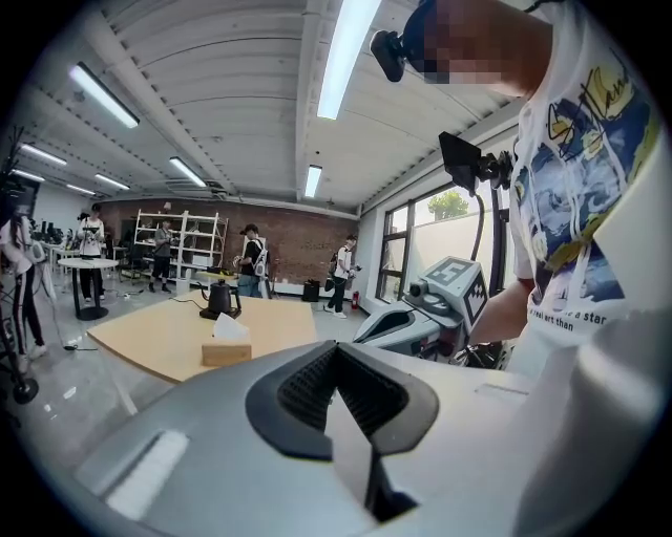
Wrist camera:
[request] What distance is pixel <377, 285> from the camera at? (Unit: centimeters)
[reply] Approximately 379.8 cm.
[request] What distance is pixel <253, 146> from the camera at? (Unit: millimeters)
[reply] Pixel <253, 146> sits about 2057 mm away.
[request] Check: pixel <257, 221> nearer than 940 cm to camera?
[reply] Yes
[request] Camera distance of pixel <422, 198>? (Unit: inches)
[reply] Roughly 100.9 in from the viewpoint.
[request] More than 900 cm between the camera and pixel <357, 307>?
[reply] No
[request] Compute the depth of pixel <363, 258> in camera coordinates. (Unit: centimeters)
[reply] 416.9 cm.
